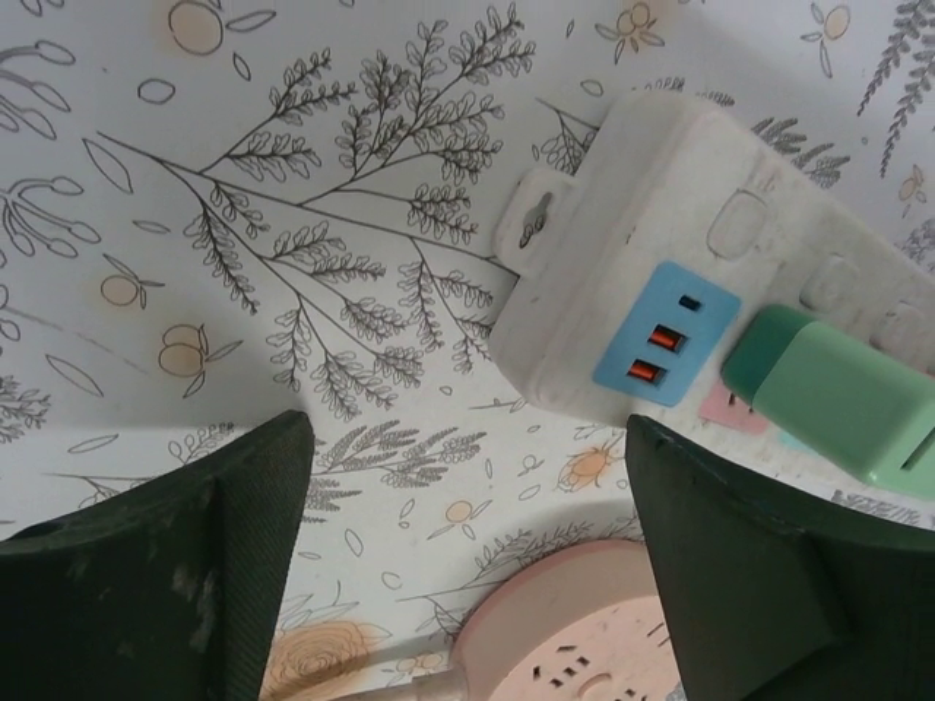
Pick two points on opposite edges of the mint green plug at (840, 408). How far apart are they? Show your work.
Actual size ≈ 2.6 cm
Edge pixels: (818, 452), (871, 350)
Size in the image = √((871 − 818)² + (452 − 350)²) = 115 px
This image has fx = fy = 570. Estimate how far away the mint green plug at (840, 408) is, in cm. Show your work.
Distance = focal length × actual size / size in the image = 570 × 2.6 / 115 = 12.9 cm
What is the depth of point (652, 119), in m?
0.126
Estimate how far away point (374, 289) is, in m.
0.142
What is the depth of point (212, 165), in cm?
11.6
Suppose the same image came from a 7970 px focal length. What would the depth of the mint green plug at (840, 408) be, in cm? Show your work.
Distance = focal length × actual size / size in the image = 7970 × 2.6 / 115 = 180.2 cm
